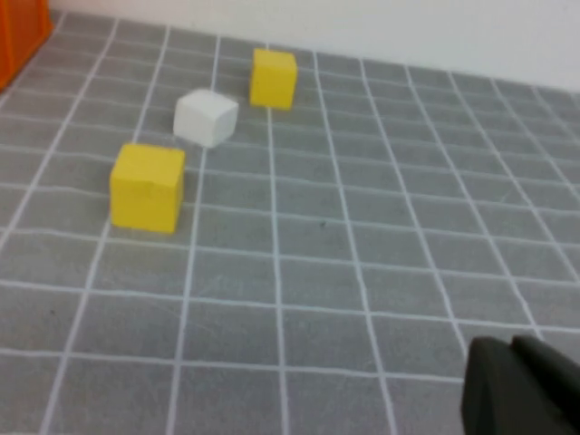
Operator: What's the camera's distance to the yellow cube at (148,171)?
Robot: 0.307 m
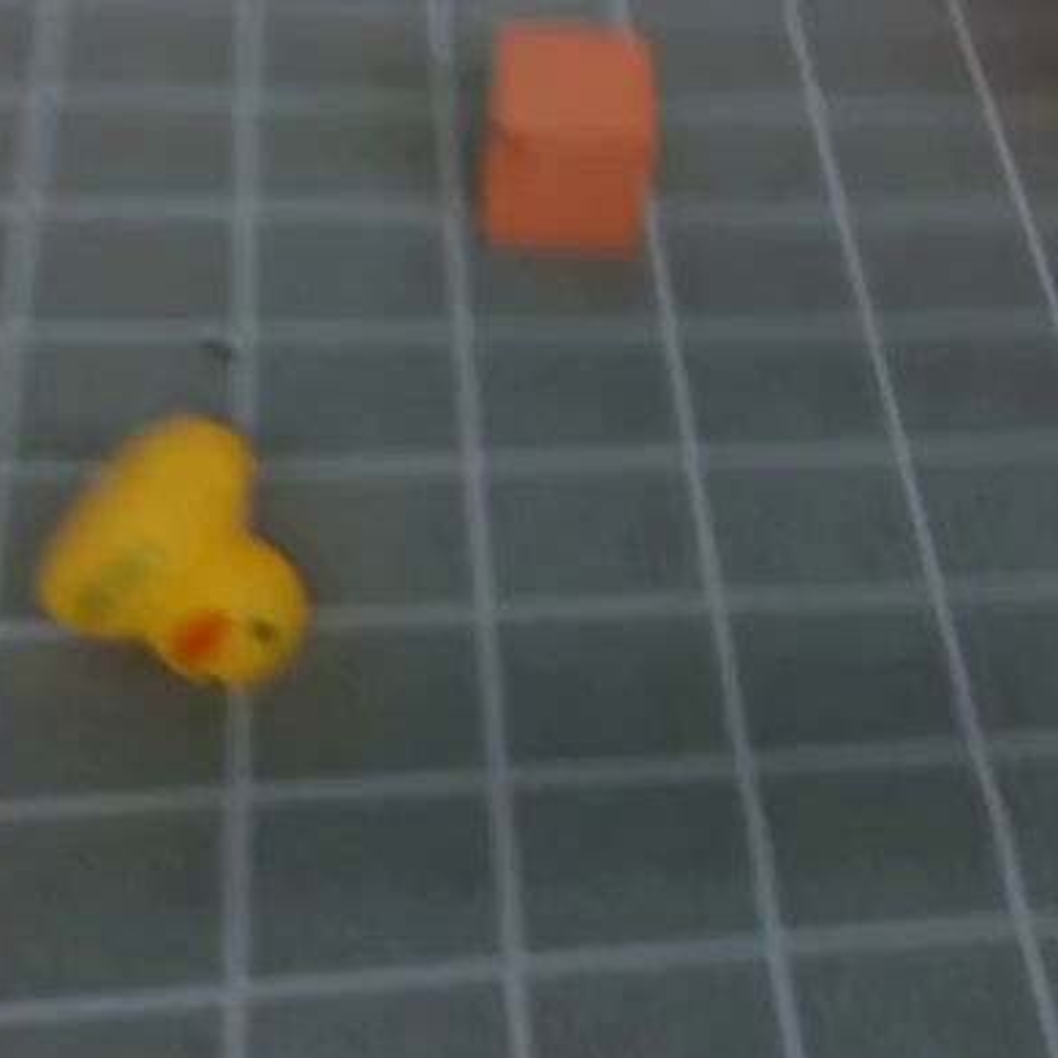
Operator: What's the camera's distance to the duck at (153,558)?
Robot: 0.299 m
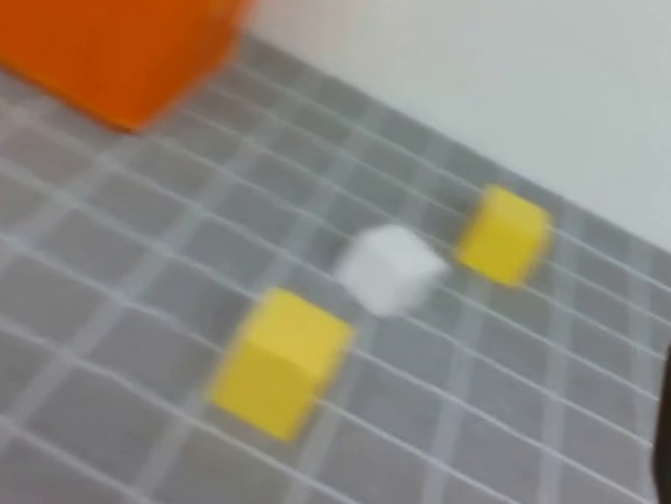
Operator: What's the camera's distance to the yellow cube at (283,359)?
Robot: 0.342 m
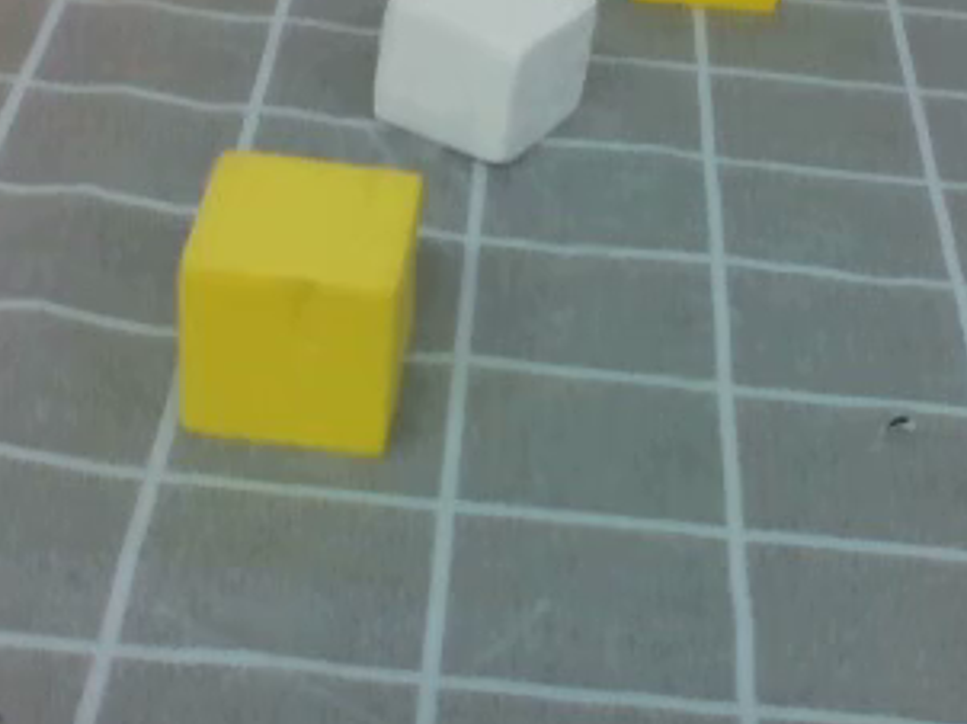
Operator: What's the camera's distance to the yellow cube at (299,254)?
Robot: 0.316 m
